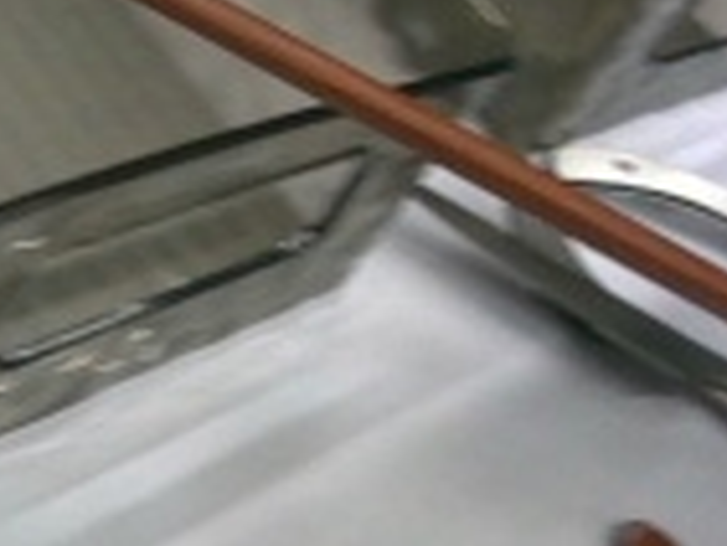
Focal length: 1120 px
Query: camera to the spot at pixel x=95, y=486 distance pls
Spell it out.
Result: twenty-one centimetres
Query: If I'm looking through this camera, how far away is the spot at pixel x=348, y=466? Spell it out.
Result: twenty-four centimetres
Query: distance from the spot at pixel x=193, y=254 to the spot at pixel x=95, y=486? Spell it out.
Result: five centimetres
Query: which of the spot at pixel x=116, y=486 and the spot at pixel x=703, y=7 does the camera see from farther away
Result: the spot at pixel x=703, y=7
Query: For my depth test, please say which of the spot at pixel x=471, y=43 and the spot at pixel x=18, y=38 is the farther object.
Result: the spot at pixel x=18, y=38
